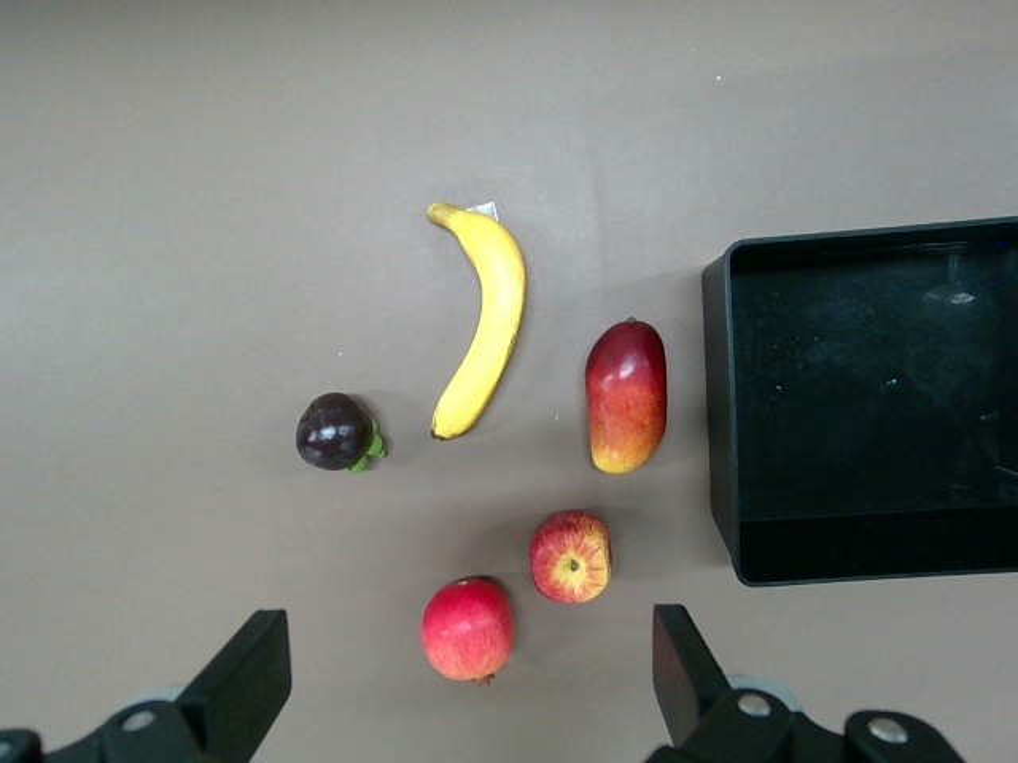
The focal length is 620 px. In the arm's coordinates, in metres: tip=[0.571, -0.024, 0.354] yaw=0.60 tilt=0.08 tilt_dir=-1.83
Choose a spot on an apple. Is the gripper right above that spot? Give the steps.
Apple: at (570, 544)
Where the gripper would land: (529, 400)
Error right in the picture ≈ 0.033 m
Error up in the picture ≈ -0.102 m
Picture right, in the arm's axes = (cos(yaw), sin(yaw)) = (cos(0.60), sin(0.60)) = (0.825, 0.565)
Picture up, in the arm's axes = (-sin(yaw), cos(yaw)) = (-0.565, 0.825)
Move = error right × picture right + error up × picture up = 0.033 × (0.825, 0.565) + (-0.102) × (-0.565, 0.825) = (0.085, -0.066) m
Target = tip + move = (0.571, -0.024) + (0.085, -0.066) = (0.656, -0.090) m
Length of the move = √(0.085² + (-0.066)²) = 0.108 m
Lined up (within 0.02 m)? 0.108 ≥ 0.02, so no
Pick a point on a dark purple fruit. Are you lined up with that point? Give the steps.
Dark purple fruit: at (338, 429)
Where the gripper would land: (529, 400)
Error right in the picture ≈ -0.145 m
Error up in the picture ≈ -0.012 m
Picture right, in the arm's axes = (cos(yaw), sin(yaw)) = (cos(0.60), sin(0.60)) = (0.825, 0.565)
Picture up, in the arm's axes = (-sin(yaw), cos(yaw)) = (-0.565, 0.825)
Move = error right × picture right + error up × picture up = -0.145 × (0.825, 0.565) + (-0.012) × (-0.565, 0.825) = (-0.113, -0.092) m
Target = tip + move = (0.571, -0.024) + (-0.113, -0.092) = (0.458, -0.116) m
Length of the move = √((-0.113)² + (-0.092)²) = 0.146 m
Lined up (within 0.02 m)? 0.146 ≥ 0.02, so no
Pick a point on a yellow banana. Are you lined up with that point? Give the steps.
Yellow banana: at (493, 253)
Where the gripper would land: (529, 400)
Error right in the picture ≈ -0.025 m
Error up in the picture ≈ 0.120 m
Picture right, in the arm's axes = (cos(yaw), sin(yaw)) = (cos(0.60), sin(0.60)) = (0.825, 0.565)
Picture up, in the arm's axes = (-sin(yaw), cos(yaw)) = (-0.565, 0.825)
Move = error right × picture right + error up × picture up = -0.025 × (0.825, 0.565) + 0.120 × (-0.565, 0.825) = (-0.088, 0.085) m
Target = tip + move = (0.571, -0.024) + (-0.088, 0.085) = (0.483, 0.061) m
Length of the move = √((-0.088)² + 0.085²) = 0.122 m
Lined up (within 0.02 m)? 0.122 ≥ 0.02, so no
